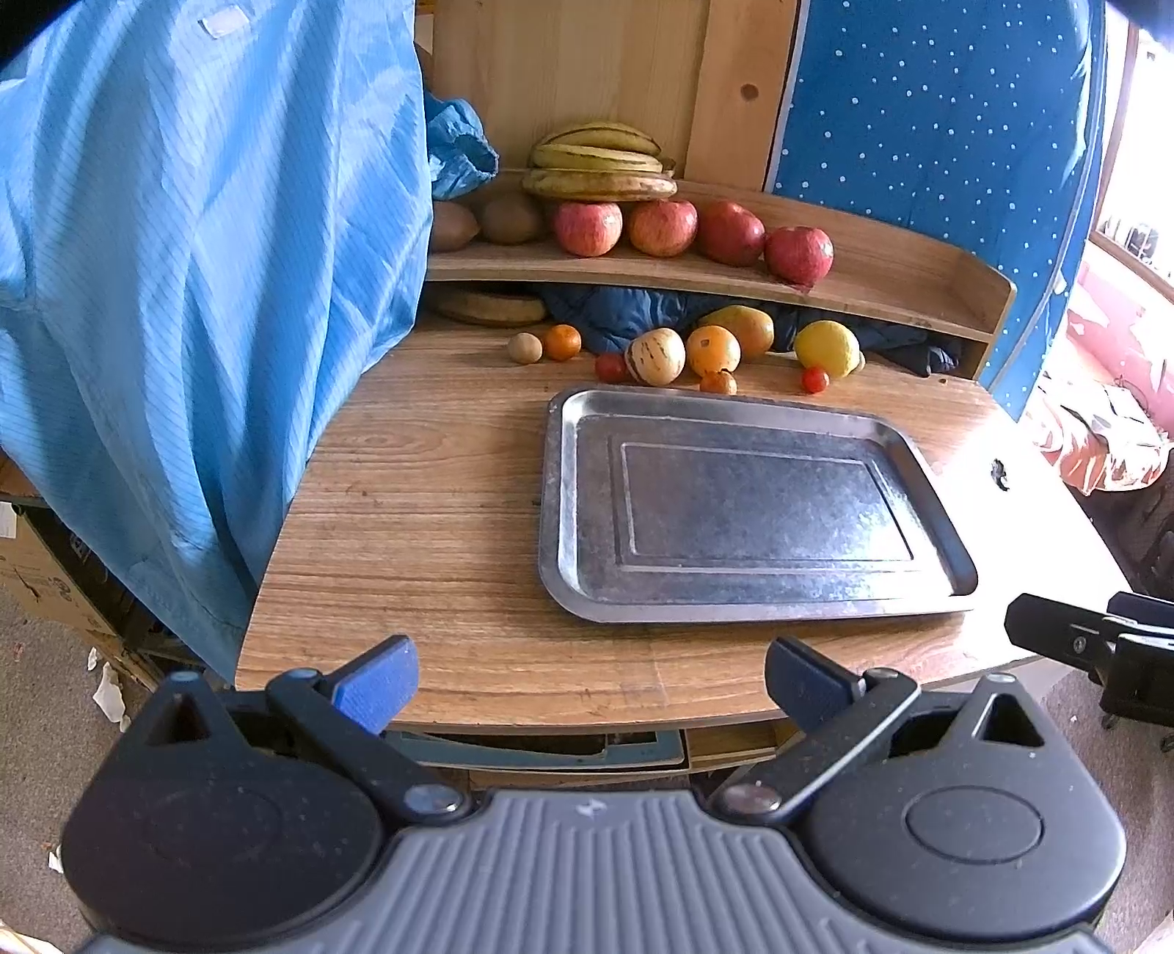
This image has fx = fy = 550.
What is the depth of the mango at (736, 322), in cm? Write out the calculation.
Real size ≈ 5.8 cm
Opposite edges: (718, 309), (771, 346)
Size in pixels = sqrt((771 - 718)^2 + (346 - 309)^2) = 65 px
Depth = focal length * real size / size in pixels = 550 * 5.8 / 65 = 49.1 cm
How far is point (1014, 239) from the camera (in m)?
0.463
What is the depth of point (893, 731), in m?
0.075
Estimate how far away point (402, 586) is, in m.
0.301
